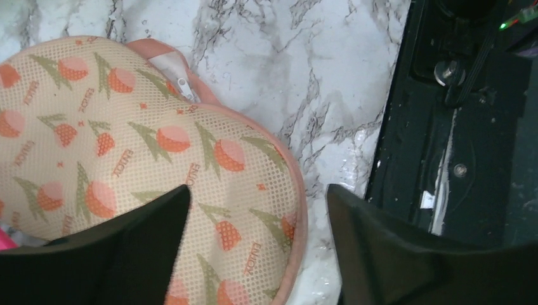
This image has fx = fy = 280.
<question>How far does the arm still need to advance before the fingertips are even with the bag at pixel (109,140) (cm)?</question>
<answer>6.7 cm or so.</answer>
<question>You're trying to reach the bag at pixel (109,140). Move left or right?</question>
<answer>Left!</answer>
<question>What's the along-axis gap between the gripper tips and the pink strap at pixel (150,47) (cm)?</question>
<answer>Looks like 18.2 cm.</answer>
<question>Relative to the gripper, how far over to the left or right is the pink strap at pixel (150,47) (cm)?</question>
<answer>11.4 cm left to line up with the pink strap at pixel (150,47).</answer>
